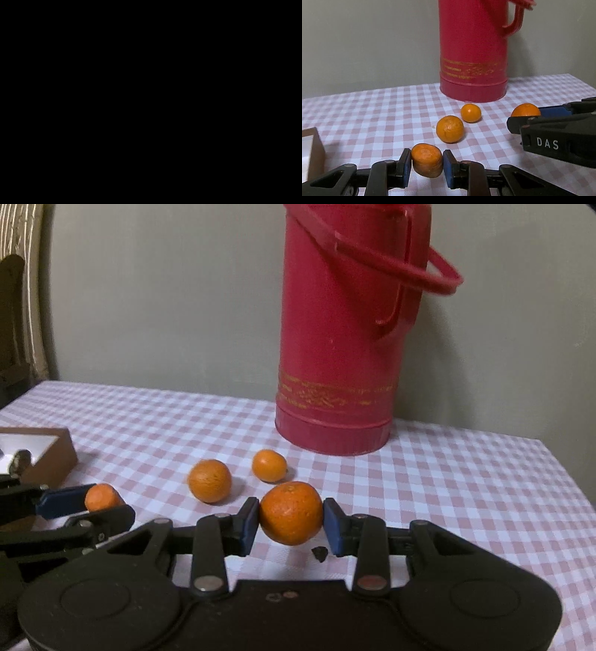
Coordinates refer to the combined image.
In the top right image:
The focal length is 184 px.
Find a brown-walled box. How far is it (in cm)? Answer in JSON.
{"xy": [316, 150], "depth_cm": 19.5}
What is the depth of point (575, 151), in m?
0.080
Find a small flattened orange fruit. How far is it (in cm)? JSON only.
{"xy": [426, 163], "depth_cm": 13.6}
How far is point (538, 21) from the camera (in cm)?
42.5
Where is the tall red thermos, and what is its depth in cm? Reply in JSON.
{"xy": [473, 37], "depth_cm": 29.9}
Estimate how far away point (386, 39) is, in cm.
42.6
